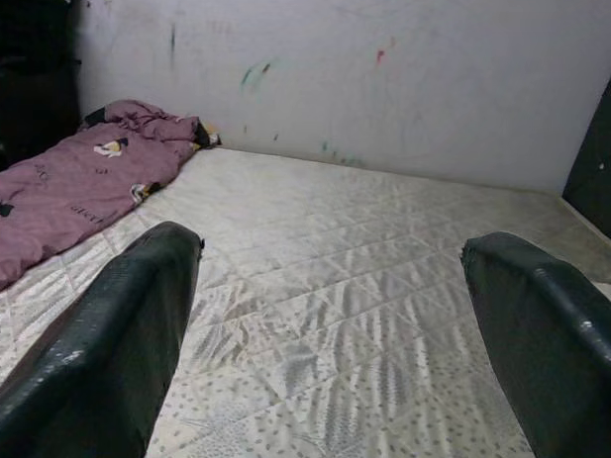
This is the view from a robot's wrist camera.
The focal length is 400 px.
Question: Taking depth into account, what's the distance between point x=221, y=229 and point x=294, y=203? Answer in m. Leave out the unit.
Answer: 0.258

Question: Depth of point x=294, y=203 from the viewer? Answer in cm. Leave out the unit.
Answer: 115.5

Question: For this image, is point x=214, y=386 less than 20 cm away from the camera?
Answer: no

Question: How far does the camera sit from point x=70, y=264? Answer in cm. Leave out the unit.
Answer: 79.6

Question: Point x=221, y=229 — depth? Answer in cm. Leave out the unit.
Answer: 97.8

